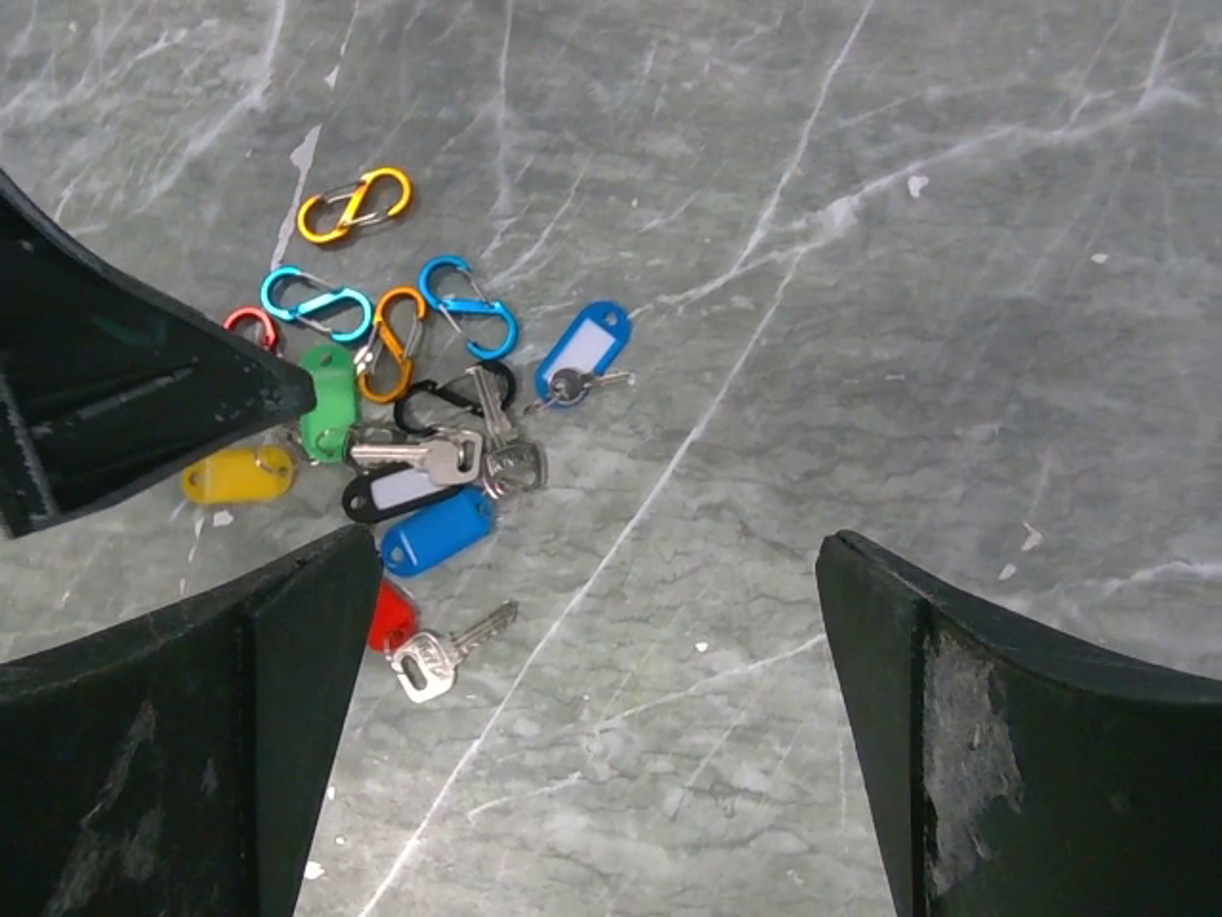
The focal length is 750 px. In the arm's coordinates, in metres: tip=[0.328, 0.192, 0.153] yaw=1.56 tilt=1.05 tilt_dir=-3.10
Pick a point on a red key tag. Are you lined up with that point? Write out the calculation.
Red key tag: pixel (392, 629)
Where the gripper would land if lowered vertically: (656, 557)
Gap right in the image: about -0.103 m
Gap up in the image: about -0.028 m
Image right, in the arm's axes = (cos(yaw), sin(yaw)) = (cos(1.56), sin(1.56)) = (0.011, 1.000)
Image up, in the arm's axes = (-sin(yaw), cos(yaw)) = (-1.000, 0.011)
Move = gap right * image right + gap up * image up = -0.103 * (0.011, 1.000) + (-0.028) * (-1.000, 0.011) = (0.027, -0.103) m
Target = tip + move = (0.328, 0.192) + (0.027, -0.103) = (0.355, 0.089) m
Distance to move = sqrt(0.027^2 + (-0.103)^2) = 0.106 m
Lined up (within 0.02 m)? 0.106 >= 0.02, so no
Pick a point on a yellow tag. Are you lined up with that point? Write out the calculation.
Yellow tag: pixel (235, 476)
Where the gripper would land if lowered vertically: (656, 557)
Gap right in the image: about -0.172 m
Gap up in the image: about 0.033 m
Image right, in the arm's axes = (cos(yaw), sin(yaw)) = (cos(1.56), sin(1.56)) = (0.011, 1.000)
Image up, in the arm's axes = (-sin(yaw), cos(yaw)) = (-1.000, 0.011)
Move = gap right * image right + gap up * image up = -0.172 * (0.011, 1.000) + 0.033 * (-1.000, 0.011) = (-0.035, -0.172) m
Target = tip + move = (0.328, 0.192) + (-0.035, -0.172) = (0.293, 0.020) m
Distance to move = sqrt((-0.035)^2 + (-0.172)^2) = 0.176 m
Lined up (within 0.02 m)? 0.176 >= 0.02, so no
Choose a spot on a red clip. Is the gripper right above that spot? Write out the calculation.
Red clip: pixel (249, 314)
Where the gripper would land if lowered vertically: (656, 557)
Gap right in the image: about -0.172 m
Gap up in the image: about 0.103 m
Image right, in the arm's axes = (cos(yaw), sin(yaw)) = (cos(1.56), sin(1.56)) = (0.011, 1.000)
Image up, in the arm's axes = (-sin(yaw), cos(yaw)) = (-1.000, 0.011)
Move = gap right * image right + gap up * image up = -0.172 * (0.011, 1.000) + 0.103 * (-1.000, 0.011) = (-0.105, -0.171) m
Target = tip + move = (0.328, 0.192) + (-0.105, -0.171) = (0.223, 0.021) m
Distance to move = sqrt((-0.105)^2 + (-0.171)^2) = 0.201 m
Lined up (within 0.02 m)? 0.201 >= 0.02, so no
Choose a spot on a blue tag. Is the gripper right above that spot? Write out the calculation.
Blue tag: pixel (447, 526)
Where the gripper would land if lowered vertically: (656, 557)
Gap right in the image: about -0.081 m
Gap up in the image: about 0.012 m
Image right, in the arm's axes = (cos(yaw), sin(yaw)) = (cos(1.56), sin(1.56)) = (0.011, 1.000)
Image up, in the arm's axes = (-sin(yaw), cos(yaw)) = (-1.000, 0.011)
Move = gap right * image right + gap up * image up = -0.081 * (0.011, 1.000) + 0.012 * (-1.000, 0.011) = (-0.013, -0.081) m
Target = tip + move = (0.328, 0.192) + (-0.013, -0.081) = (0.315, 0.111) m
Distance to move = sqrt((-0.013)^2 + (-0.081)^2) = 0.082 m
Lined up (within 0.02 m)? 0.082 >= 0.02, so no
